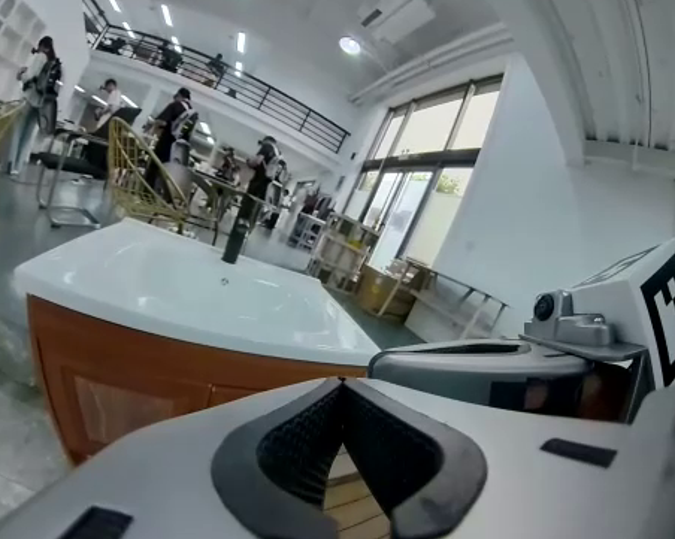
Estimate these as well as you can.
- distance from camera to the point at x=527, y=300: 174.0 centimeters
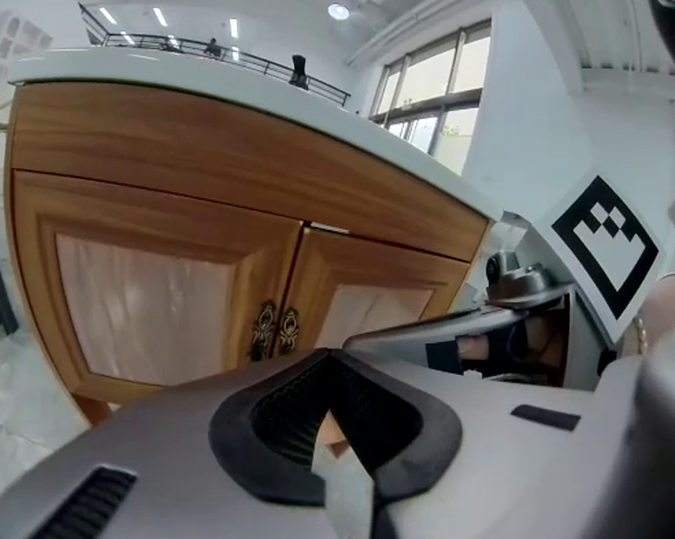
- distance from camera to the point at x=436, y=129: 291.2 centimeters
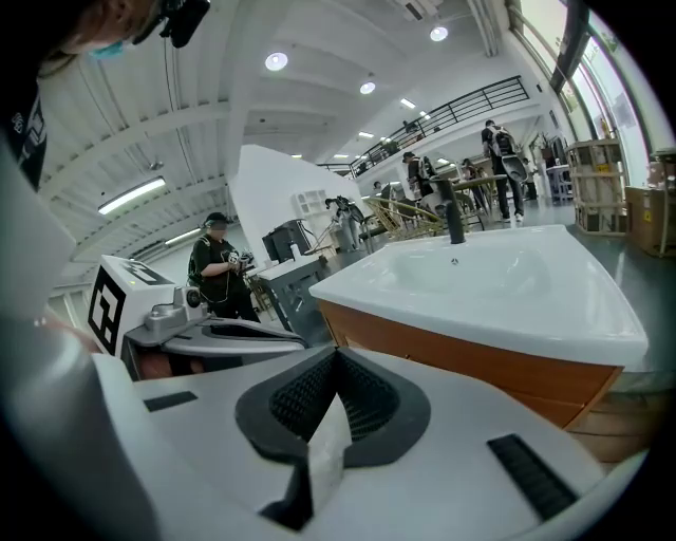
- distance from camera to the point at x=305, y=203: 398.8 centimeters
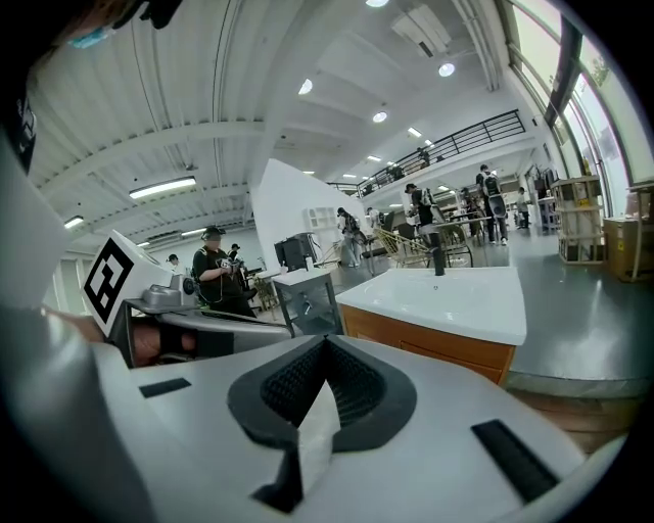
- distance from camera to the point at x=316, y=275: 137.7 centimeters
